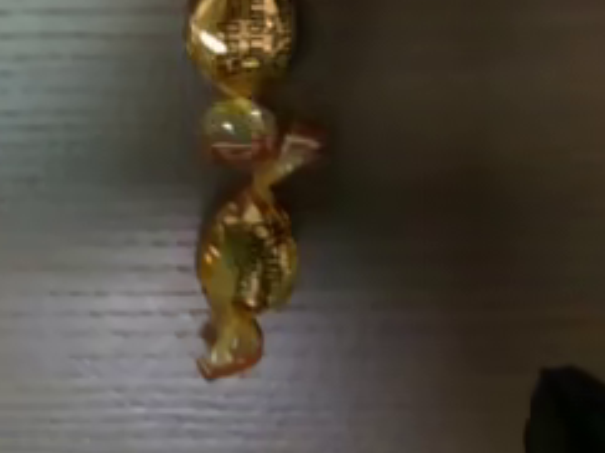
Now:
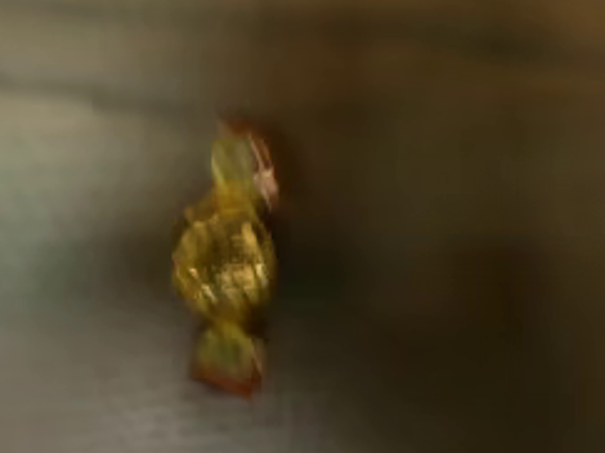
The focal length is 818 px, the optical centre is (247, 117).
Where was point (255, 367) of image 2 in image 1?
[264, 138]
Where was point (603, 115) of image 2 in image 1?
out of view
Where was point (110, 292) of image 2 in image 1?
[118, 59]
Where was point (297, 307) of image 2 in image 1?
[311, 89]
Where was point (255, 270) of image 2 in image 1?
[272, 35]
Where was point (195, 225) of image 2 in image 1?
out of view
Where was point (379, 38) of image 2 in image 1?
out of view
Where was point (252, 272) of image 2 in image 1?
[270, 37]
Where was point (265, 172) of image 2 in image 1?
out of view
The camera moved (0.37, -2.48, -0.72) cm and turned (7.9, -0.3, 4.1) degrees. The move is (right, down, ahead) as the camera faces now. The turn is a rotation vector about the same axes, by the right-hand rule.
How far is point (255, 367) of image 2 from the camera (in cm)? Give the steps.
Same point in image 1: (264, 138)
Lens distortion: small
Without the rotation = (264, 138) rotated by (-7.9, 0.3, -4.1) degrees = (274, 250)
Shift in y = 250 − 367 = -117 px
Pixels from centre = 250 − 117 = 133 px
Depth = (focal length × move down − pixels from centre × move ahead) ÷ shift = (818 × (-2.48) − 133 × (-0.72)) ÷ (-117) = (-2028.64 − (-95.76)) ÷ (-117) = -1932.88 ÷ (-117) = 16.5 cm
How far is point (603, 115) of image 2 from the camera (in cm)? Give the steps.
Same point in image 1: out of view, so can't triangulate
Estimated depth ≈ 18.1 cm
